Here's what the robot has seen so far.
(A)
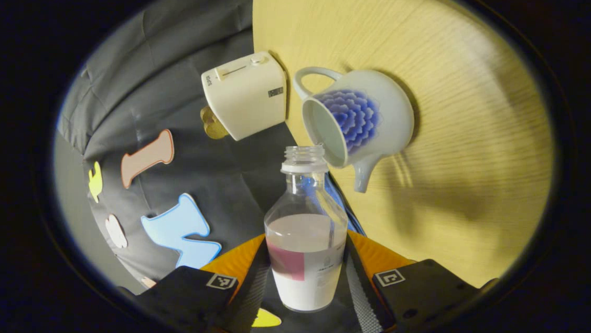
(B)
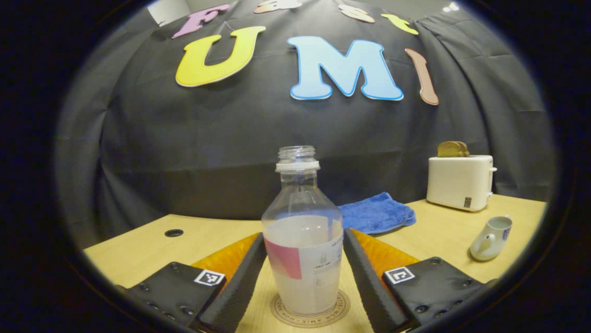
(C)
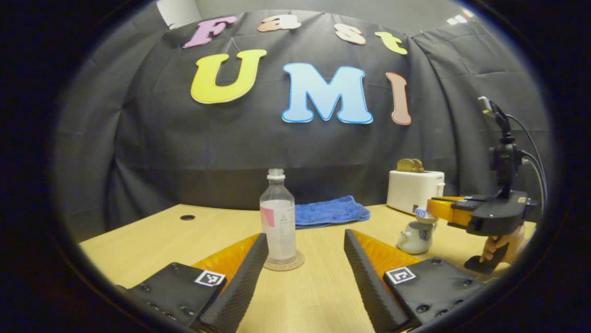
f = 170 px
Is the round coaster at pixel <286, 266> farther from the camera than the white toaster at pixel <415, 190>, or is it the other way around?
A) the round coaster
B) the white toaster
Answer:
B)
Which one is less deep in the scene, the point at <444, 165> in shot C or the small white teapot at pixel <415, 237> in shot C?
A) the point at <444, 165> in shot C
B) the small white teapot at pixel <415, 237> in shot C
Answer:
B)
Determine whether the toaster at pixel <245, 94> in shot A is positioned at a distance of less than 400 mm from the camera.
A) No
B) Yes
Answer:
B)
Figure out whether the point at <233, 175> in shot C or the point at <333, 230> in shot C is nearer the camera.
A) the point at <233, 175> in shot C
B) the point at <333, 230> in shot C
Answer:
B)
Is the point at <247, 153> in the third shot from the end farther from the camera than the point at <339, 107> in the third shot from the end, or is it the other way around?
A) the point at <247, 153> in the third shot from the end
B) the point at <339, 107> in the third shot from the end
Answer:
A)
